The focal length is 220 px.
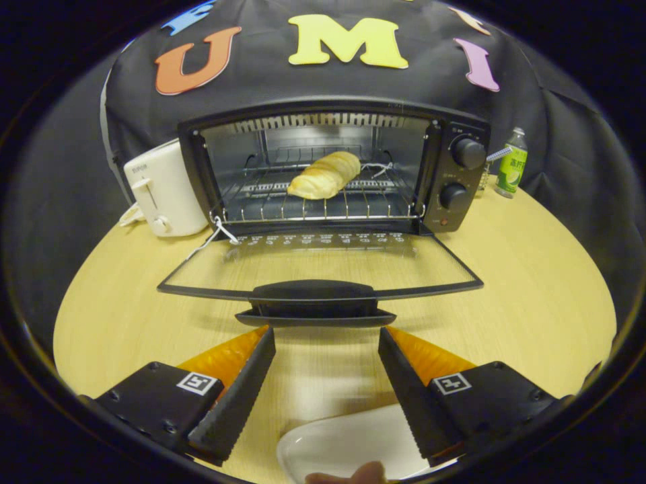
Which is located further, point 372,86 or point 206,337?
point 372,86

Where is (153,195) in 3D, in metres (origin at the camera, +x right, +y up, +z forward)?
(-0.241, 0.076, 0.228)

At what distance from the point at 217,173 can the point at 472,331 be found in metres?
0.34

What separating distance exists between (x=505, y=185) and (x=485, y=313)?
1.308 feet

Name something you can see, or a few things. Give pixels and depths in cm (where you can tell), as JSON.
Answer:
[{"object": "toaster oven", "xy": [334, 168]}, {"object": "wire rack", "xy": [316, 202]}, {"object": "green bottle", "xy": [512, 164]}, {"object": "door handle", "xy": [315, 296]}, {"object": "thin white string", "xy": [231, 236]}, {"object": "white toaster", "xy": [161, 191], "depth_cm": 22.7}]

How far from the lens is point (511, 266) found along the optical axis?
20.3 cm

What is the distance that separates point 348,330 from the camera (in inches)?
6.87

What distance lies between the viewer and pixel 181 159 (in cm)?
21.1

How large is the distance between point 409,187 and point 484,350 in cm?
22.7

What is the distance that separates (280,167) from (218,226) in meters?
0.21

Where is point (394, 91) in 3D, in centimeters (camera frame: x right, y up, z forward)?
(19.5, 48.8, 43.1)

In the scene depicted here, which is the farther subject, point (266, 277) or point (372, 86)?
point (372, 86)

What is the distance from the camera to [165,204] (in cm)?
24.1

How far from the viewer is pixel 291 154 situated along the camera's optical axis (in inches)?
15.58

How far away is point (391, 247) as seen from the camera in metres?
0.25

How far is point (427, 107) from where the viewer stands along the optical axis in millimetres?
152

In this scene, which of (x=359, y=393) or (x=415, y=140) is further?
(x=415, y=140)

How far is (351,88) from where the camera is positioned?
1.420 feet
